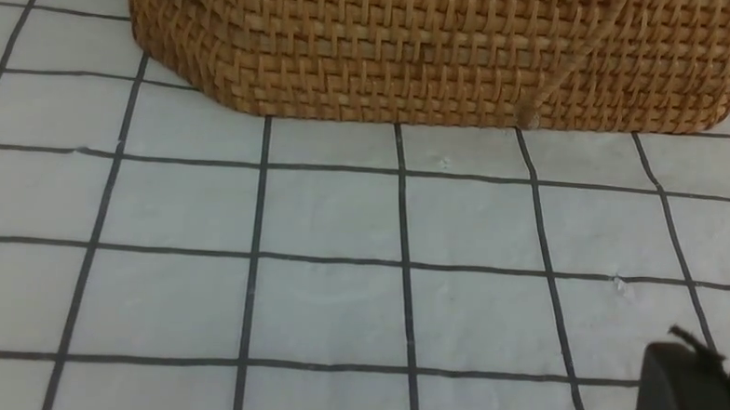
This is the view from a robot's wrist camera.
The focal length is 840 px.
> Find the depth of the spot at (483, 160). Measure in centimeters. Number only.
31.4
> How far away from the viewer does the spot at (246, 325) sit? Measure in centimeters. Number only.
25.1
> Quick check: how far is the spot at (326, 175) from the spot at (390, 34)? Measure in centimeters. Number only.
5.4
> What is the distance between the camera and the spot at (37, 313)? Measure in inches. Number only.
9.7
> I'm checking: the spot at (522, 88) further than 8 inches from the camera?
yes
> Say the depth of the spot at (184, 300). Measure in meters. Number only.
0.254
